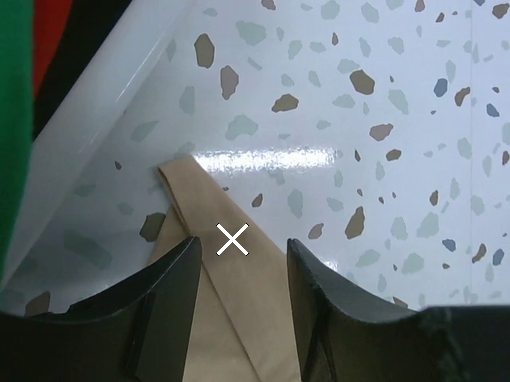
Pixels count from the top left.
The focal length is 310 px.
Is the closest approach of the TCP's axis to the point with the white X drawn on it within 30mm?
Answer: no
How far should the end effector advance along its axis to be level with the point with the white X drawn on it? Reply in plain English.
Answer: Measured along the approach axis, the fingertips are short of the point with the white X drawn on it by 30mm.
